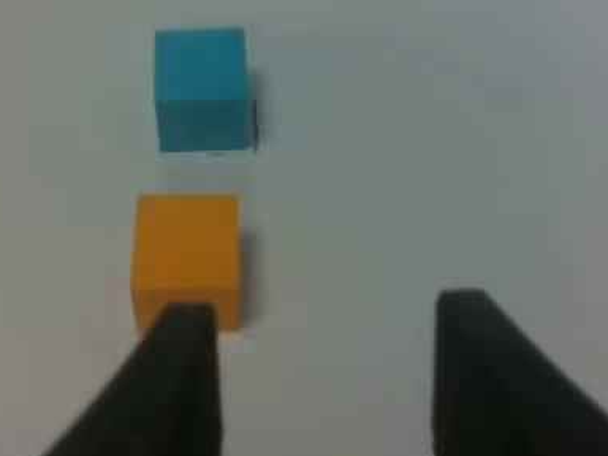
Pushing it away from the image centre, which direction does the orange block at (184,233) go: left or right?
left
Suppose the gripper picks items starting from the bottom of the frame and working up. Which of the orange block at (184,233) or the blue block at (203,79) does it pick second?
the blue block
